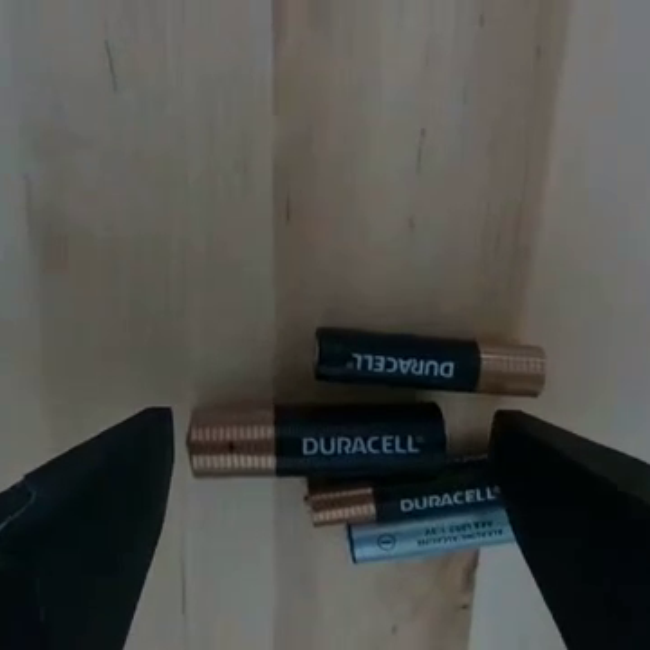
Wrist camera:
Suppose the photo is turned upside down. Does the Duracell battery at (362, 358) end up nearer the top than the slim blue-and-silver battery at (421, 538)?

No

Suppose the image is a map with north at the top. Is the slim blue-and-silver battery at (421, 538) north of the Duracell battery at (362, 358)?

No

